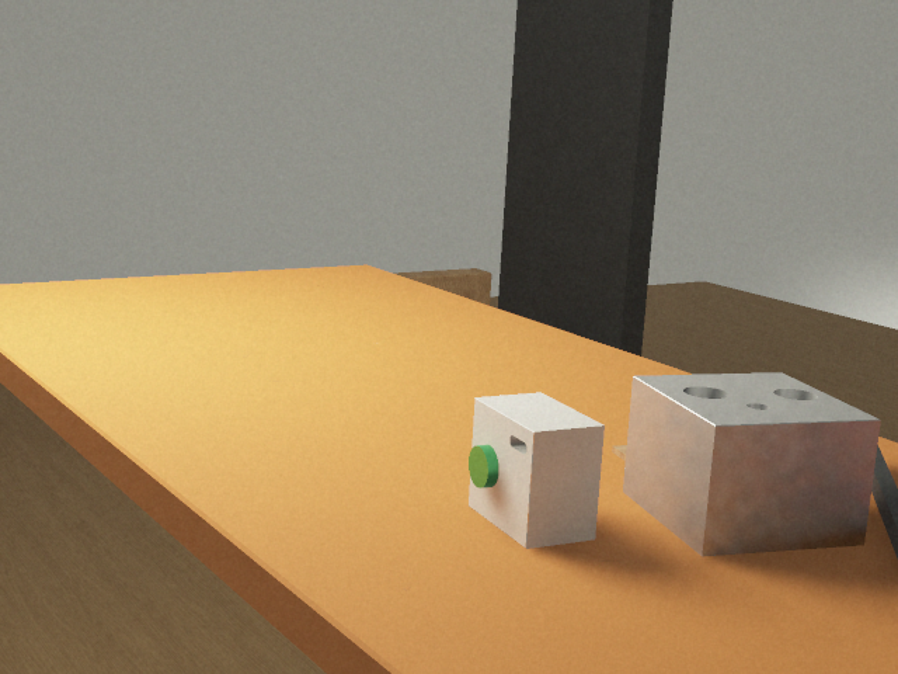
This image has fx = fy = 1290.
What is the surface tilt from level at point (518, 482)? 90°
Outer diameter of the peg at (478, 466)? 1 inch
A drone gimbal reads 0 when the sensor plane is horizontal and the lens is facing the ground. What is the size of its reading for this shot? 77°
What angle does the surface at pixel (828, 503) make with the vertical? 0°
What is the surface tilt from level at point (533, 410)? 0°
